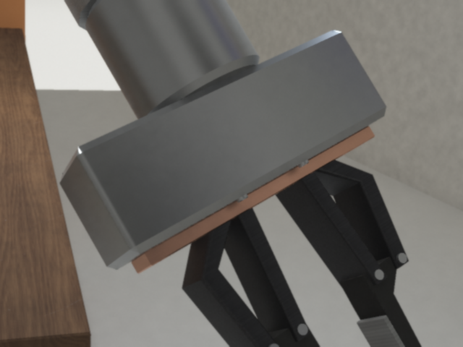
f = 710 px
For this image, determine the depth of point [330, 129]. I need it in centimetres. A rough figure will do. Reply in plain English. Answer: Point [330, 129] has a depth from the camera of 31 cm.
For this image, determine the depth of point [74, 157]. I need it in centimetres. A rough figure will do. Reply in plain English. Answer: Point [74, 157] has a depth from the camera of 27 cm.
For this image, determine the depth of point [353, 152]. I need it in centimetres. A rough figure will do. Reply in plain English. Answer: Point [353, 152] has a depth from the camera of 449 cm.
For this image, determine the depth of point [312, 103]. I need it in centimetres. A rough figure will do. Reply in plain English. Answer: Point [312, 103] has a depth from the camera of 31 cm.
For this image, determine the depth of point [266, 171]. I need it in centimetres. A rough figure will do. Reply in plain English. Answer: Point [266, 171] has a depth from the camera of 29 cm.
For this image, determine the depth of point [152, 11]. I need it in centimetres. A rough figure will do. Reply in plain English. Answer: Point [152, 11] has a depth from the camera of 29 cm.
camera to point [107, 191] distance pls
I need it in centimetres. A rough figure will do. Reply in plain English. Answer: In this image, the depth of point [107, 191] is roughly 26 cm.
